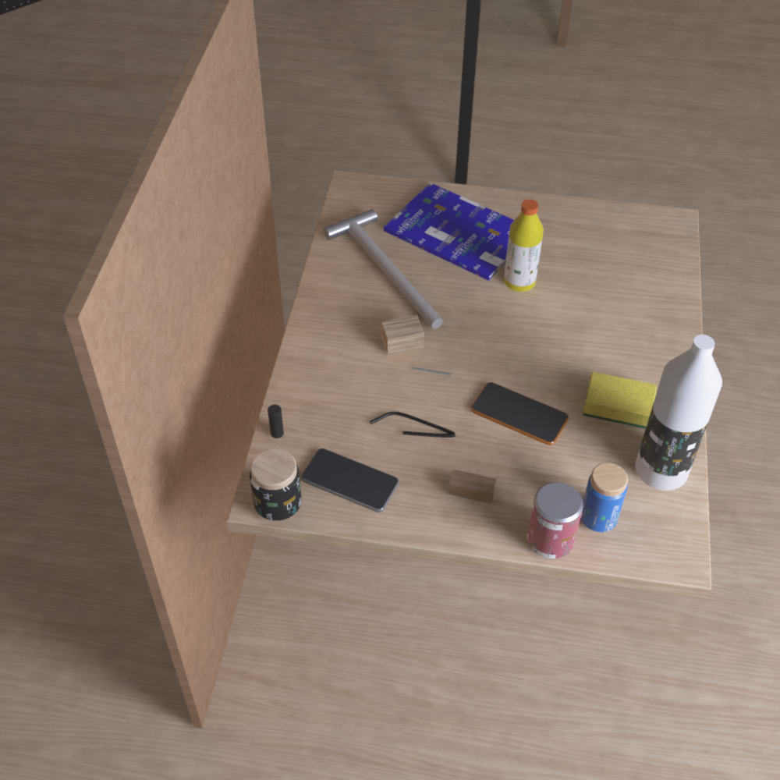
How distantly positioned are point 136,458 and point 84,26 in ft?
9.887

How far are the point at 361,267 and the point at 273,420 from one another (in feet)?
1.469

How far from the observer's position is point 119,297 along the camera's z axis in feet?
5.087

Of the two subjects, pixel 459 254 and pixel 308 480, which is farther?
pixel 459 254

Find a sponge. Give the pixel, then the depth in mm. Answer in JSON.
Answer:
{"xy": [619, 399], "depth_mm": 1868}

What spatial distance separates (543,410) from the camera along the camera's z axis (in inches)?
74.37

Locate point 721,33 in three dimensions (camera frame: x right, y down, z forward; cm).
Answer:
(127.8, -137.1, 420.3)

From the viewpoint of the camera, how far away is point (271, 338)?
102.62 inches

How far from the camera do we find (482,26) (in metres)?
4.226

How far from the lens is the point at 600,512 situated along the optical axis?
1.693 meters

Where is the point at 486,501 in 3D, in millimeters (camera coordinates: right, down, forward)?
(156, 180, 1771)

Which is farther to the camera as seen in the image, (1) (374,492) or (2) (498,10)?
(2) (498,10)

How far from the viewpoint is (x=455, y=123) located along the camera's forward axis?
150.51 inches

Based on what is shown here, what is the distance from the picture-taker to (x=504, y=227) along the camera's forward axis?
7.184ft

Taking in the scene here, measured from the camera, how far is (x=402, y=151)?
371.9 cm

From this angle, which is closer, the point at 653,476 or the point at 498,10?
the point at 653,476

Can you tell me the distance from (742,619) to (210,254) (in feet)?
4.999

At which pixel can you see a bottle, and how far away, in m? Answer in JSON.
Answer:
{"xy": [679, 416], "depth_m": 1.651}

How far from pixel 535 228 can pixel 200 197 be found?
0.600 m
